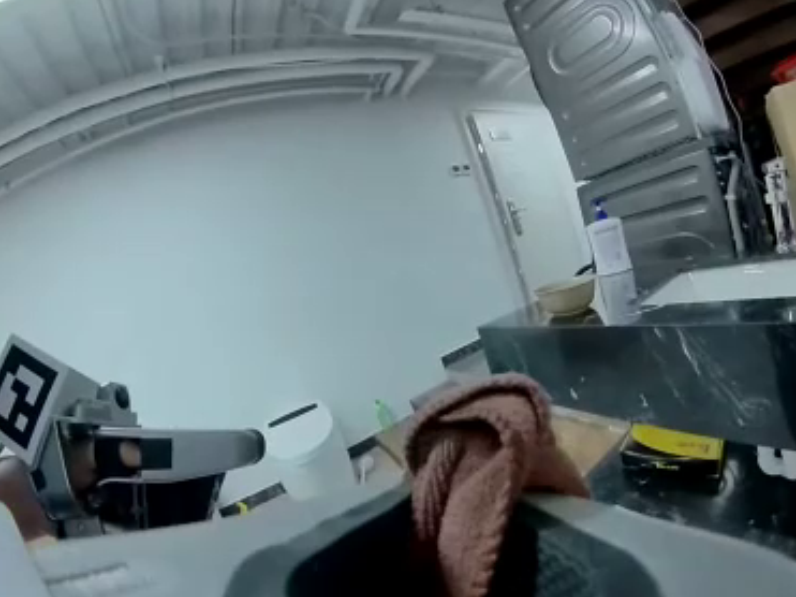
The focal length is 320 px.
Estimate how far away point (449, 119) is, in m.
2.63
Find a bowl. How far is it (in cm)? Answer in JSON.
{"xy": [567, 297], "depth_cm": 51.5}
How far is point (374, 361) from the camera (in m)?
2.26
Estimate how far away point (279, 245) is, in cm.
196.8
